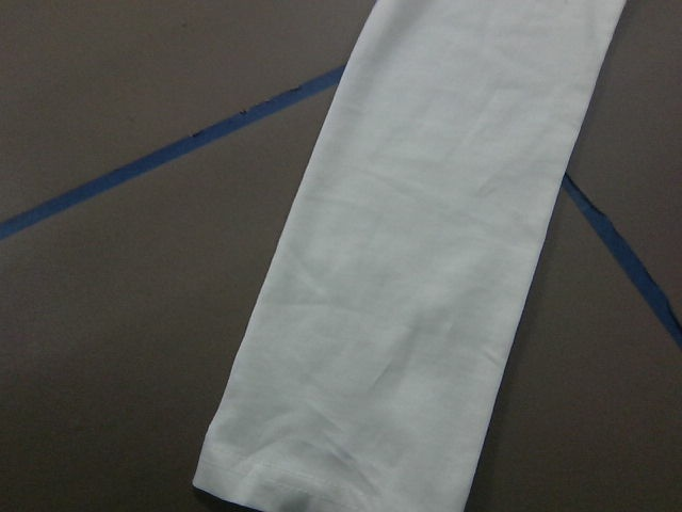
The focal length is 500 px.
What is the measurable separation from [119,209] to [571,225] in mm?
238

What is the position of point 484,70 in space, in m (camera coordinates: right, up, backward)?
(0.079, 0.104, -0.274)

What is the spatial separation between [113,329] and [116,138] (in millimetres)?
111

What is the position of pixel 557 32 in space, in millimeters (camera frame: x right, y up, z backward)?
(122, 127, -278)

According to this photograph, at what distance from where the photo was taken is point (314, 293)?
0.803 ft

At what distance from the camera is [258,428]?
0.230 metres

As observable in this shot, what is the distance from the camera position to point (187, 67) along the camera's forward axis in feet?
0.970

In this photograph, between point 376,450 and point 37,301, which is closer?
point 376,450

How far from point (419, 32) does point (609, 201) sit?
0.140 metres

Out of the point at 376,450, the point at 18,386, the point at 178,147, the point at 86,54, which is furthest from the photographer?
the point at 86,54

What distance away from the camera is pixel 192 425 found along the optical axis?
0.234 meters

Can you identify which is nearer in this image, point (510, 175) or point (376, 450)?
point (376, 450)

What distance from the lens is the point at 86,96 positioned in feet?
0.964

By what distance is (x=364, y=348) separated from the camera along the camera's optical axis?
0.766ft

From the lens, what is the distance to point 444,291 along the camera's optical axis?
0.781ft

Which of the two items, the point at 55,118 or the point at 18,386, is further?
the point at 55,118

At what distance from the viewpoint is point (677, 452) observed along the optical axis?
21.7 centimetres

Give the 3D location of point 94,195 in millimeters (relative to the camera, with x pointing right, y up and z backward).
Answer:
(-137, 35, -274)

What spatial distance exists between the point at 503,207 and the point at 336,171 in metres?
0.088

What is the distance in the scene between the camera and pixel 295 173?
0.886ft

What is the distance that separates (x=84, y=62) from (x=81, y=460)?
228 millimetres

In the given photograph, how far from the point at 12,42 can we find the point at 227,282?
0.714 feet

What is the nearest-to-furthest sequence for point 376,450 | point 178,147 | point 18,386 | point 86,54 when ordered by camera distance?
point 376,450
point 18,386
point 178,147
point 86,54
